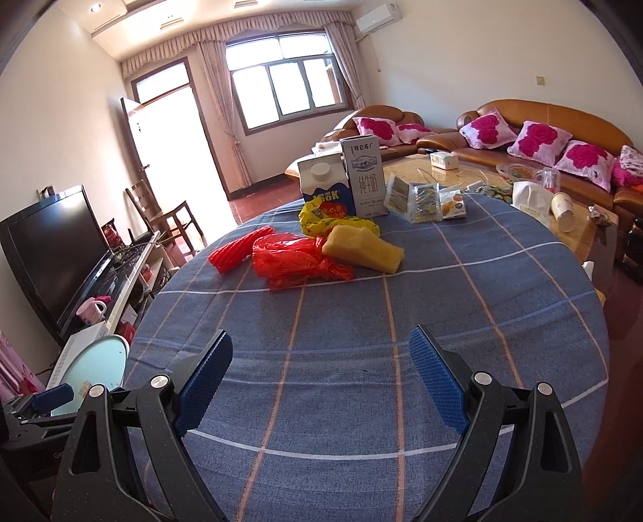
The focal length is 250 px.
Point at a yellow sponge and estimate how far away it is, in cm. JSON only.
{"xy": [353, 245], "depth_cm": 25.5}
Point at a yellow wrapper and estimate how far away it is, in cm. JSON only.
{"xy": [316, 225], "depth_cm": 32.8}
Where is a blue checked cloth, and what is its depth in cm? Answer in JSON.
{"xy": [322, 423], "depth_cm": 14.5}
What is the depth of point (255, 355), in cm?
21.2
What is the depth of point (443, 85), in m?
2.114
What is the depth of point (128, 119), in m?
1.832
